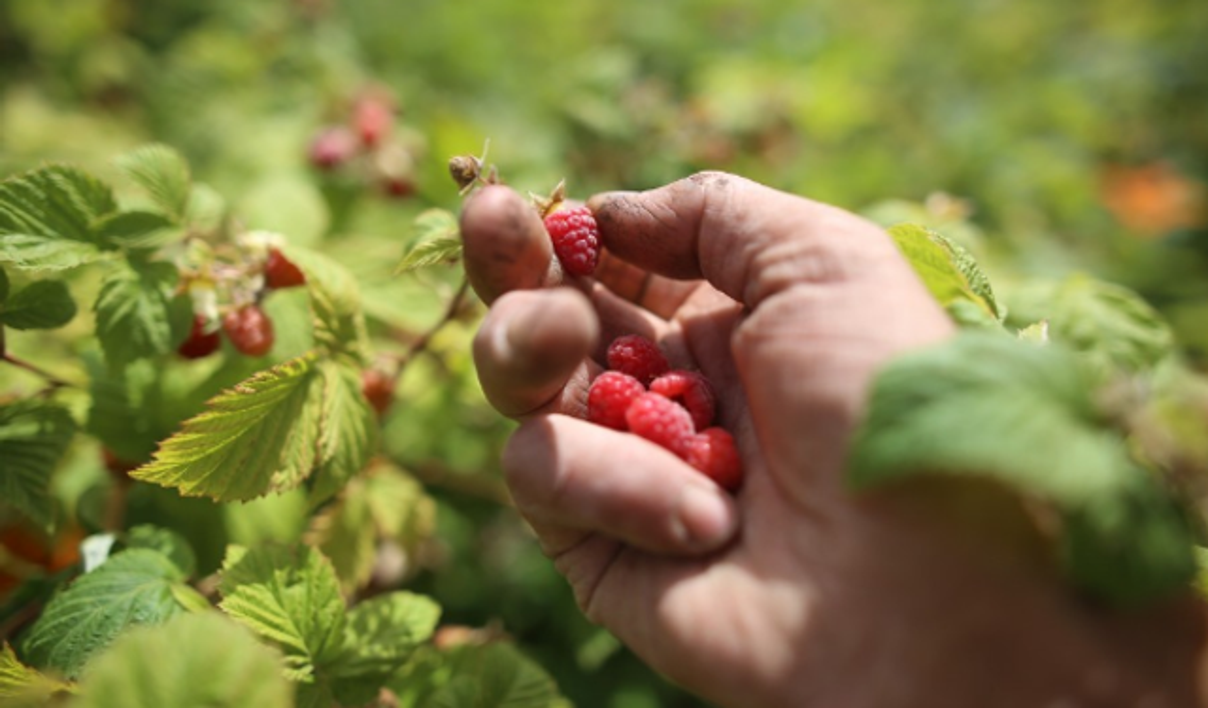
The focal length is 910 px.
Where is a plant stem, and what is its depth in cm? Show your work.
Location: (433, 329)
Endpoints: (395, 378), (469, 280)
Apparent size = √((469 − 395)² + (378 − 280)²) = 123 px
Actual size ≈ 3.9 cm
Distance from the camera = focal length × actual size ÷ apparent size = 910 × 3.9 ÷ 123 = 28.9 cm
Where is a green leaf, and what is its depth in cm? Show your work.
Location: (1025, 454)
Endpoints: (889, 367), (1191, 559)
Apparent size = √((1191 − 889)² + (559 − 367)²) = 358 px
Actual size ≈ 6.6 cm
Distance from the camera = focal length × actual size ÷ apparent size = 910 × 6.6 ÷ 358 = 16.8 cm
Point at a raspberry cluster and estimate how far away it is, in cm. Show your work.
Location: (663, 408)
Endpoints: (608, 361), (740, 472)
Apparent size = √((740 − 608)² + (472 − 361)²) = 172 px
Actual size ≈ 4.4 cm
Distance from the camera = focal length × actual size ÷ apparent size = 910 × 4.4 ÷ 172 = 23.3 cm
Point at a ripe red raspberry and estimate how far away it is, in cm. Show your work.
Location: (574, 238)
Endpoints: (565, 210), (587, 274)
Apparent size = √((587 − 565)² + (274 − 210)²) = 68 px
Actual size ≈ 1.8 cm
Distance from the camera = focal length × actual size ÷ apparent size = 910 × 1.8 ÷ 68 = 24.1 cm
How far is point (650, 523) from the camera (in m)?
0.21
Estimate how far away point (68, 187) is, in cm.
25.6
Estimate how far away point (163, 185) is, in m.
0.27
